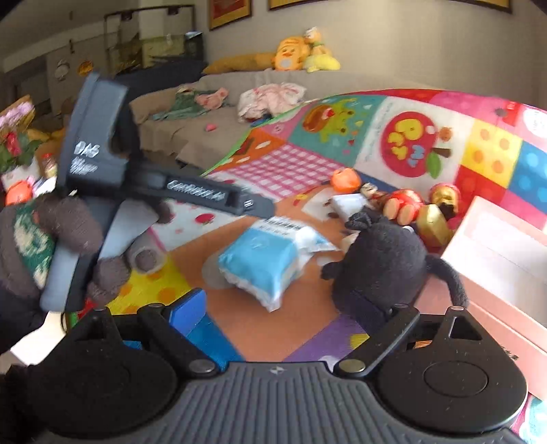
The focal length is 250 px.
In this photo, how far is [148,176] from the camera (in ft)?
0.45

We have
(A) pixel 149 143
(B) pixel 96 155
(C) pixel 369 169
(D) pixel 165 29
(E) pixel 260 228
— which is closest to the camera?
(B) pixel 96 155

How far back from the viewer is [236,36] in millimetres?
1746

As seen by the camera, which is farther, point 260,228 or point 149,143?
point 149,143

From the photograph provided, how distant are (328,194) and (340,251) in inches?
6.20

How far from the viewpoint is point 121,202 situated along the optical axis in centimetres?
14.6

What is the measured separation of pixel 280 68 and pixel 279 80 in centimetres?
11.3

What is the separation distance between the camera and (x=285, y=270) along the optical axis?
0.820 ft

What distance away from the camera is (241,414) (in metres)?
0.04

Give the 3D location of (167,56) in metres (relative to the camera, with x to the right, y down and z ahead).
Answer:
(-1.265, -2.016, 2.241)

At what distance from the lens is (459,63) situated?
75.4cm

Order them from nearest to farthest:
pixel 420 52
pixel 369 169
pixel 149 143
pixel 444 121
pixel 444 121 < pixel 369 169 < pixel 420 52 < pixel 149 143

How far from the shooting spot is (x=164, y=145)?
1516 mm

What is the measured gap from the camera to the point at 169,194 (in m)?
0.14

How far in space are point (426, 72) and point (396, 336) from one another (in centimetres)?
135.4

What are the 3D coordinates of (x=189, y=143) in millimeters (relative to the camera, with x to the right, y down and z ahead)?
(-445, -439, 1192)

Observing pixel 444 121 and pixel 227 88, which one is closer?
pixel 444 121

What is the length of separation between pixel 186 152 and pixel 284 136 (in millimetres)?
753

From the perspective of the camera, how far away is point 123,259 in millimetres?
160

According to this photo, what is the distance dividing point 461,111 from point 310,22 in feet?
4.67

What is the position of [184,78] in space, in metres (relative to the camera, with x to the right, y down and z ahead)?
(-0.863, -1.426, 1.965)

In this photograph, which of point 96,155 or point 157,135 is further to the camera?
point 157,135

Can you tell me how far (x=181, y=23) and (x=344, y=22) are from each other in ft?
7.05
